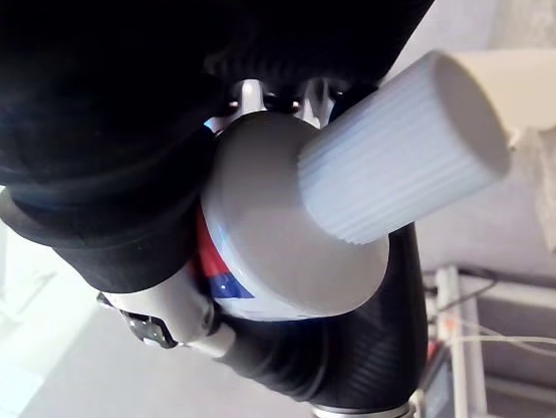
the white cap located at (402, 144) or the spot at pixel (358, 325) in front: The white cap located at (402, 144).
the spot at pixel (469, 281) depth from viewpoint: 0.889 m.
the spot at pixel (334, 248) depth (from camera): 0.103 m.
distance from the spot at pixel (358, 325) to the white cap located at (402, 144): 0.103 m.
